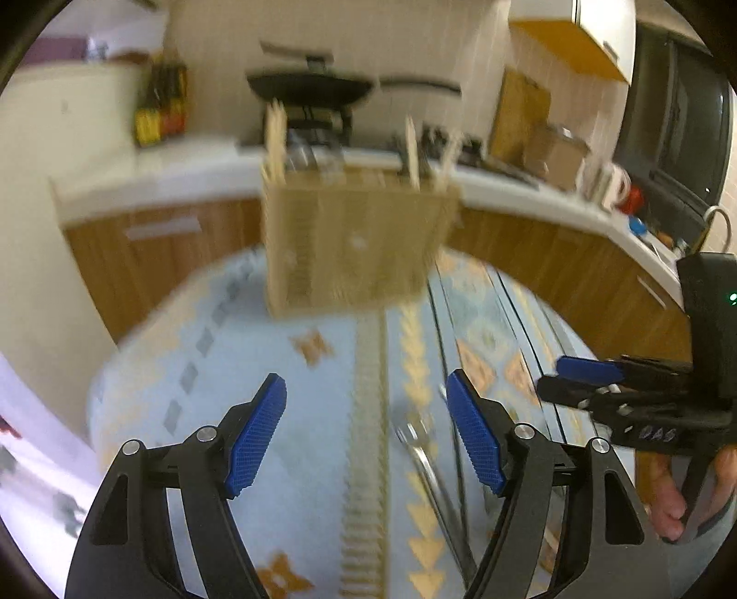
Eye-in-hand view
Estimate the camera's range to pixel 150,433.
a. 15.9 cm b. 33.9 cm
a
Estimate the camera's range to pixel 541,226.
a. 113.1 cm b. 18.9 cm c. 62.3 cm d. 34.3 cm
c
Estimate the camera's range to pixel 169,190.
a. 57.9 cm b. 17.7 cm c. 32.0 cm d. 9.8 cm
c
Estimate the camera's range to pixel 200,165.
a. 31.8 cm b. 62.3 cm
a
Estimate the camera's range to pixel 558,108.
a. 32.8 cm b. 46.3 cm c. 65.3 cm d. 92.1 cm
d
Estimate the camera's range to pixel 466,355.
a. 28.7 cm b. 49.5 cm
a
